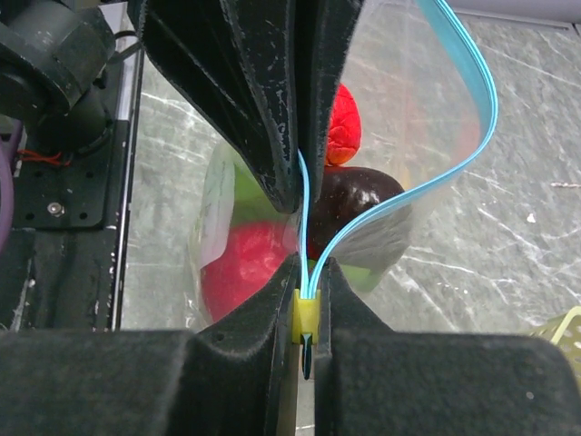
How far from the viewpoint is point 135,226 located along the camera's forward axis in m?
0.369

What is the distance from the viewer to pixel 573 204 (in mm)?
455

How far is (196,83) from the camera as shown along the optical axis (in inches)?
5.51

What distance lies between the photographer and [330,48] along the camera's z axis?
0.116 m

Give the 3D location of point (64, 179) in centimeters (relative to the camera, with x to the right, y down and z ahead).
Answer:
(-19.9, -3.4, 36.8)

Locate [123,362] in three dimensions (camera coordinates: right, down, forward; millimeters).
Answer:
(-14, 12, 34)

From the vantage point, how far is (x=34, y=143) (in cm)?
36.4

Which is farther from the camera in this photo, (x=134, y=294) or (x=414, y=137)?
(x=414, y=137)

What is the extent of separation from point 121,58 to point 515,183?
0.468 m

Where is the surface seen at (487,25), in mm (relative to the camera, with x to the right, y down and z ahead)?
(297, -291, 565)

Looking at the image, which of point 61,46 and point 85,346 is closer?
point 85,346

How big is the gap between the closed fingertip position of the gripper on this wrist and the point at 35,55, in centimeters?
23.8

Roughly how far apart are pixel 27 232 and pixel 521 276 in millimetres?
476

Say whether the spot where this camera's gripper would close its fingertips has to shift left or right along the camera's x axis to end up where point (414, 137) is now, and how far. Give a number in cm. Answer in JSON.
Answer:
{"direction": "right", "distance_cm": 14.0}

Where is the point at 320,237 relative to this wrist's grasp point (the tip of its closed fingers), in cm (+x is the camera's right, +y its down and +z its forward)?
(0.7, -0.8, 5.0)

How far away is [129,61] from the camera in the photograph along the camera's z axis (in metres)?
0.437

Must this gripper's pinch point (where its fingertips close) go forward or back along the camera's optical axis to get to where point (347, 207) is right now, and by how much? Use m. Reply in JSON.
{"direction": "forward", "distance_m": 0.049}

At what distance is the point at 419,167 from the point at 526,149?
162 mm

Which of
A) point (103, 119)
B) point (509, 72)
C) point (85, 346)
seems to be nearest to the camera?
point (85, 346)

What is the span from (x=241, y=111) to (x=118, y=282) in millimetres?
261

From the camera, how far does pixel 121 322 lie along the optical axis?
335 mm

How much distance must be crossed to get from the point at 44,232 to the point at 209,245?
0.646 feet

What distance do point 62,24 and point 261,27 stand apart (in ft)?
0.788

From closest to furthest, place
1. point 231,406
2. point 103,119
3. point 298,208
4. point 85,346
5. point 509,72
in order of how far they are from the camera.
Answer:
point 85,346 < point 231,406 < point 298,208 < point 103,119 < point 509,72

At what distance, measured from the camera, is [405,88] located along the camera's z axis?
48.7 cm

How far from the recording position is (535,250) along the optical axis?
16.53 inches
